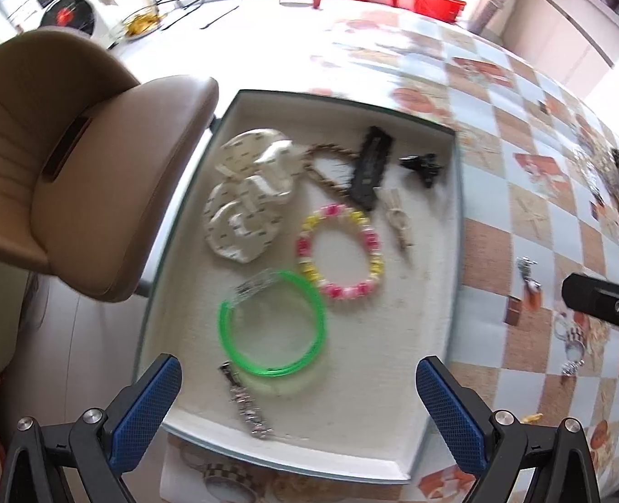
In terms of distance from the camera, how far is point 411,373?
0.19 metres

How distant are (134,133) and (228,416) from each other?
501 millimetres

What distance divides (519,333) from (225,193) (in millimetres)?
281

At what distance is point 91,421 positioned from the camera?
2.10 inches

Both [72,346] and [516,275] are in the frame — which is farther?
[72,346]

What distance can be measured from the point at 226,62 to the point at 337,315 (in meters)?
1.39

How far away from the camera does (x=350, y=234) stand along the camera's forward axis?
21.8cm

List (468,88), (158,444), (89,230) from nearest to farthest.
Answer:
(468,88)
(89,230)
(158,444)

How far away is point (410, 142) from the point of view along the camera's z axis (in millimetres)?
243

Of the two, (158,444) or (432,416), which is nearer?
(432,416)

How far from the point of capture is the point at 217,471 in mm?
162

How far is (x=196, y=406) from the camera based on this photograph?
18.1 centimetres

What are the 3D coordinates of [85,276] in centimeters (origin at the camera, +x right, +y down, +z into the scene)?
(-35.5, 3.1, 34.3)

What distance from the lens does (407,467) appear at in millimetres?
144

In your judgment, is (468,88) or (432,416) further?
(468,88)

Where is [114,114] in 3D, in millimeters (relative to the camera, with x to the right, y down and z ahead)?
(-407, -304, 440)

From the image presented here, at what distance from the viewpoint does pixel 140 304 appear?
77.2 cm

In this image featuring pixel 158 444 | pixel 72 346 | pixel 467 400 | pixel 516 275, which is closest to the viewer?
pixel 467 400

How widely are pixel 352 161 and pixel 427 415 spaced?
8.26 inches

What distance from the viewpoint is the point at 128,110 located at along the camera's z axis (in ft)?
1.45

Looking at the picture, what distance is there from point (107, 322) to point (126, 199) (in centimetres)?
63.0

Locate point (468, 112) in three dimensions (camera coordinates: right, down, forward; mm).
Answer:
(192, -171, 270)

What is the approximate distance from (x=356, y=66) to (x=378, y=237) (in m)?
0.23
